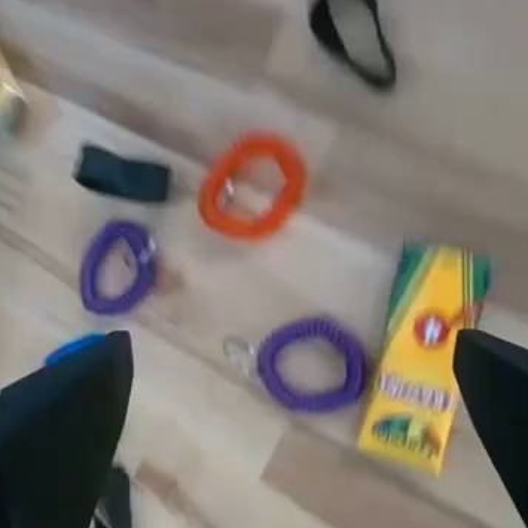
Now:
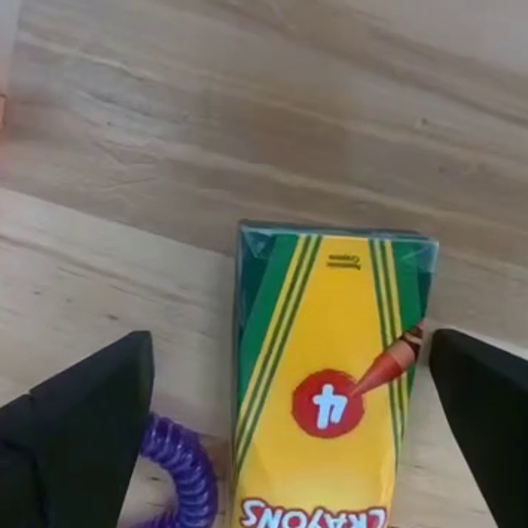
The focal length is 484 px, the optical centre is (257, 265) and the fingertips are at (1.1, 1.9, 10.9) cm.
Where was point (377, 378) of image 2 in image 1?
[456, 323]
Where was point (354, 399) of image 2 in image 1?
[444, 331]
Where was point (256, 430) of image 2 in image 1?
[394, 339]
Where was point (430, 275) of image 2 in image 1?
[490, 276]
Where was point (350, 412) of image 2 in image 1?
[440, 337]
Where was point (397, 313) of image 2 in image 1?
[471, 291]
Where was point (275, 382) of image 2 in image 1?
[407, 317]
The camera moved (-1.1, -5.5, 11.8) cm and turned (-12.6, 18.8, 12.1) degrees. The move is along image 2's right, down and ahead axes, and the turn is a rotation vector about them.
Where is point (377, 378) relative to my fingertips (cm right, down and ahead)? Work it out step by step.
In image 1: (456, 323)
Lens distortion: small
Without the rotation = (456, 323) rotated by (12.6, -18.8, -12.1) degrees = (284, 192)
Shift in y = 192 − 378 = -186 px
Pixels from centre = 192 − 265 = -73 px
Depth = (focal length × move down − pixels from centre × move ahead) ÷ shift = (484 × (-5.5) − (-73) × 11.8) ÷ (-186) = (-2662 − (-861.4)) ÷ (-186) = -1800.6 ÷ (-186) = 9.7 cm
Right of the camera = (x − centre x) × depth ÷ focal length = (377 − 257) × 9.7 ÷ 484 = 2.4 cm
Down from the camera = (y − centre y) × depth ÷ focal length = (378 − 265) × 9.7 ÷ 484 = 2.3 cm
Offset = (right, down, depth) − fingertips = (2.4, 2.3, 9.7) − (1.1, 1.9, 10.9) = (1.3, 0.4, -1.2) cm
Between the fingers? yes
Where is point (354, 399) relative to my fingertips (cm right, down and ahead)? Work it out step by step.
In image 1: (444, 331)
Lens distortion: small
Without the rotation = (444, 331) rotated by (12.6, -18.8, -12.1) degrees = (275, 201)
Shift in y = 201 − 399 = -198 px
Pixels from centre = 201 − 265 = -64 px
Depth = (focal length × move down − pixels from centre × move ahead) ÷ shift = (484 × (-5.5) − (-64) × 11.8) ÷ (-198) = (-2662 − (-755.2)) ÷ (-198) = -1906.8 ÷ (-198) = 9.6 cm
Right of the camera = (x − centre x) × depth ÷ focal length = (354 − 257) × 9.6 ÷ 484 = 1.9 cm
Down from the camera = (y − centre y) × depth ÷ focal length = (399 − 265) × 9.6 ÷ 484 = 2.7 cm
Offset = (right, down, depth) − fingertips = (1.9, 2.7, 9.6) − (1.1, 1.9, 10.9) = (0.8, 0.8, -1.3) cm
Between the fingers? yes
